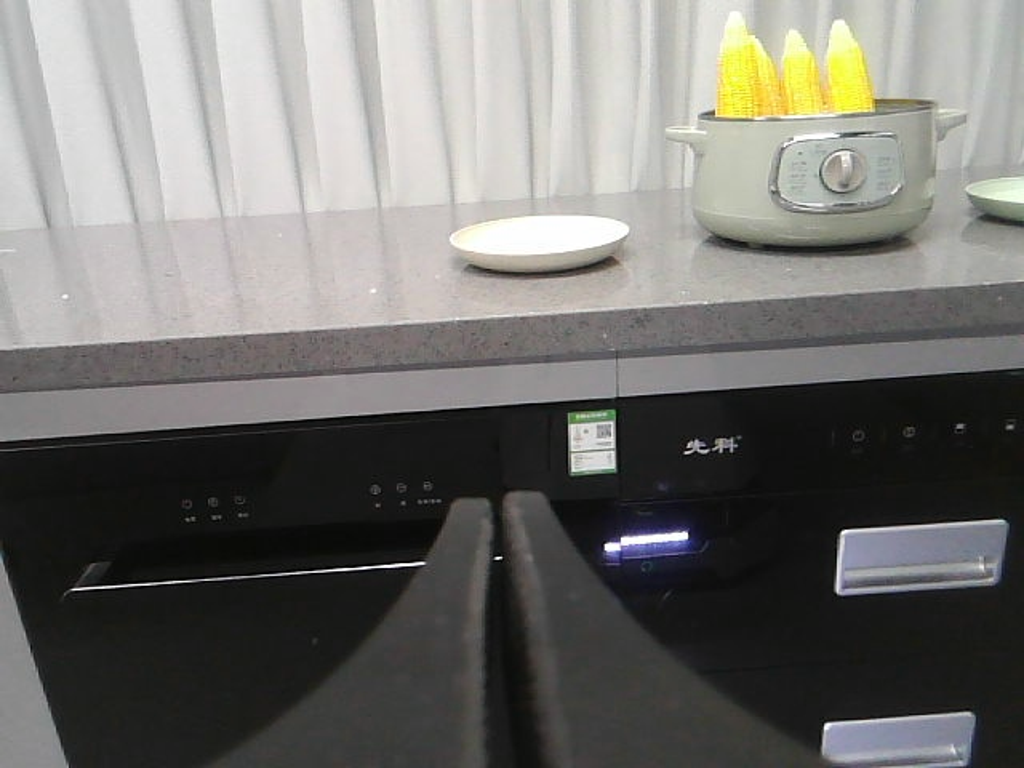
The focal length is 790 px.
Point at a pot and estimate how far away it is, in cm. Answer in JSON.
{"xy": [794, 180], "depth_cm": 76.7}
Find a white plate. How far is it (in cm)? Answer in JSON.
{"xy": [994, 196], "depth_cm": 87.4}
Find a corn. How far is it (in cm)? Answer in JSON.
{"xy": [852, 95], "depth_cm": 88.0}
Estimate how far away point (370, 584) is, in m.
0.76
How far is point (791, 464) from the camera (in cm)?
75.0
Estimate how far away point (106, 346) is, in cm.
68.9
